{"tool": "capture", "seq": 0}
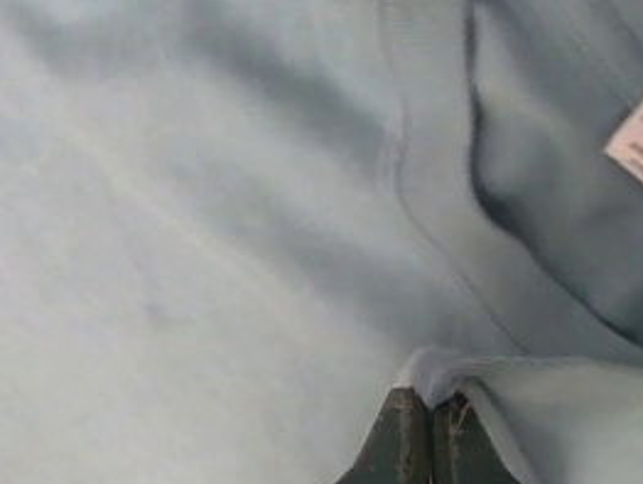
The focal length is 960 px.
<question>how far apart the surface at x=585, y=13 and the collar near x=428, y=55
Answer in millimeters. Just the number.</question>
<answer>44</answer>
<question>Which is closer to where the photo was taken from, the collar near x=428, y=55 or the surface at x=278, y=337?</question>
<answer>collar near x=428, y=55</answer>
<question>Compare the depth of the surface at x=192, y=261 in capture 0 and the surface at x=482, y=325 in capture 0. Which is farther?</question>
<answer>surface at x=192, y=261 in capture 0</answer>
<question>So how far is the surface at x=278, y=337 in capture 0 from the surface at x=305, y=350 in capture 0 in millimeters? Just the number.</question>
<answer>10</answer>
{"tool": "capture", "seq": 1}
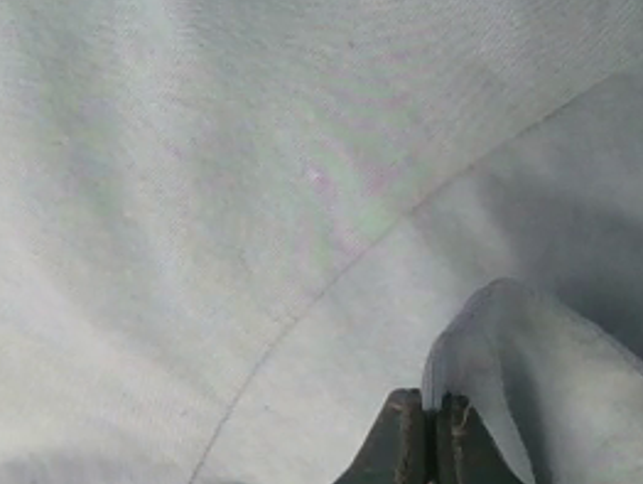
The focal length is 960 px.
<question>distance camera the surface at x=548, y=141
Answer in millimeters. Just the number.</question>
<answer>147</answer>
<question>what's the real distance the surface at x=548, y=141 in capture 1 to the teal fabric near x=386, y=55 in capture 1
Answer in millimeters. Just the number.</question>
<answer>29</answer>
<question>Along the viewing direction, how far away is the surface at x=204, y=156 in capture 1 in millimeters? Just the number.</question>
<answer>181</answer>
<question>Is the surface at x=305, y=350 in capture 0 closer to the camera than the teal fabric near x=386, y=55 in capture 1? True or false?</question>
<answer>false</answer>
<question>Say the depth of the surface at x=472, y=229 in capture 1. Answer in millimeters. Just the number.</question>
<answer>166</answer>
